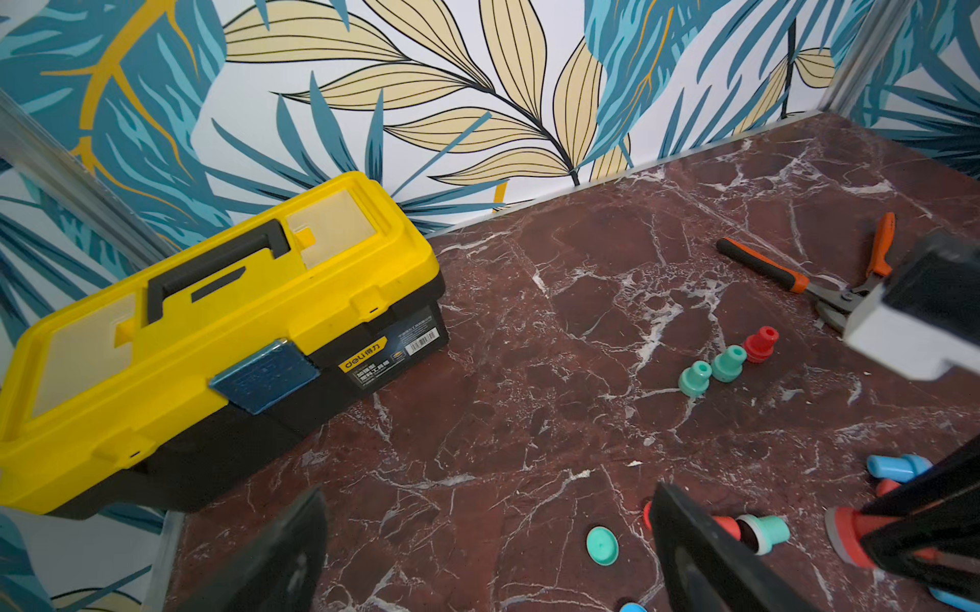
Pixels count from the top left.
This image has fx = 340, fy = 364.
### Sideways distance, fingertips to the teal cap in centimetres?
10.0 centimeters to the right.

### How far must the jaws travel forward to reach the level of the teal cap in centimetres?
11.9 centimeters.

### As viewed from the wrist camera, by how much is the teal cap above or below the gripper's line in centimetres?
22.7 centimeters down.

